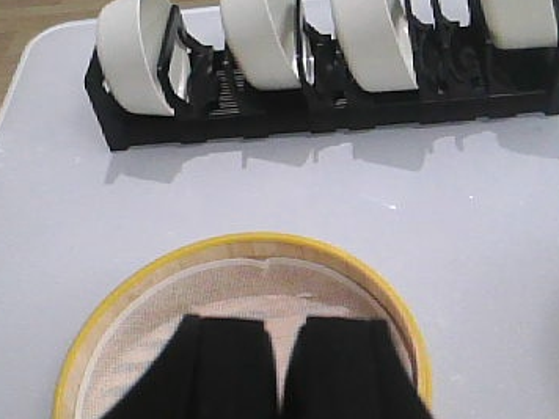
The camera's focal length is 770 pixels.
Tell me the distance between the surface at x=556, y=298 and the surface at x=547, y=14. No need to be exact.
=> 22 cm.
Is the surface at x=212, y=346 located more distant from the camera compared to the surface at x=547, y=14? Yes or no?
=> No.
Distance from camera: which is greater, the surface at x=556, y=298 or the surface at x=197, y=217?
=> The surface at x=197, y=217.
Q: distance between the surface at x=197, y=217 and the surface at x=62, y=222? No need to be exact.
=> 12 cm.
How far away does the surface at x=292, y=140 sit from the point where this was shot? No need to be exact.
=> 68 cm.
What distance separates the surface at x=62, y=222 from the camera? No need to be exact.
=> 65 cm.
